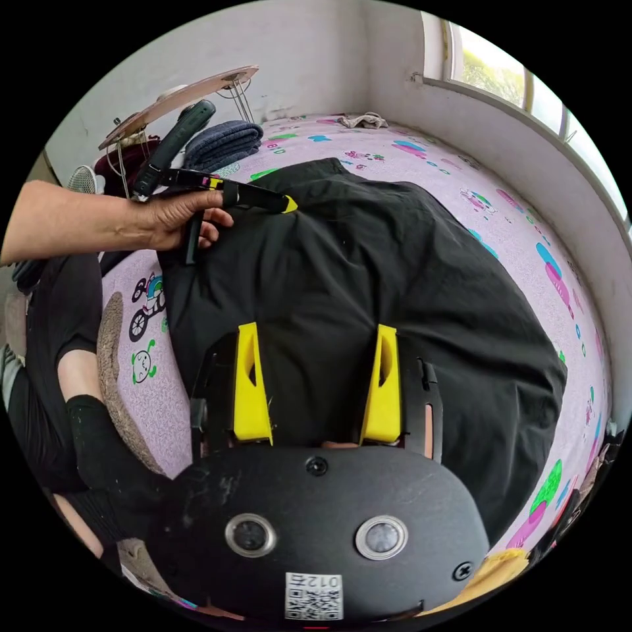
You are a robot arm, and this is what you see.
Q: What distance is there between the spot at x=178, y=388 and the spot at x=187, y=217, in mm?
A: Around 269 millimetres, point to point.
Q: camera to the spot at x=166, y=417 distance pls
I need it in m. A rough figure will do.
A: Roughly 0.21 metres from the viewpoint.
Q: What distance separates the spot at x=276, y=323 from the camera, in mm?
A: Somewhere near 245 millimetres.
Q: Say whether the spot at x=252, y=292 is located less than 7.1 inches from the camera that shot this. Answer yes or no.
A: no
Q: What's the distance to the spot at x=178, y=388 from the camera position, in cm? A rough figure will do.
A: 23 centimetres, roughly.
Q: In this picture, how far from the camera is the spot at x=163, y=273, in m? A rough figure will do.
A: It's roughly 0.31 metres from the lens.
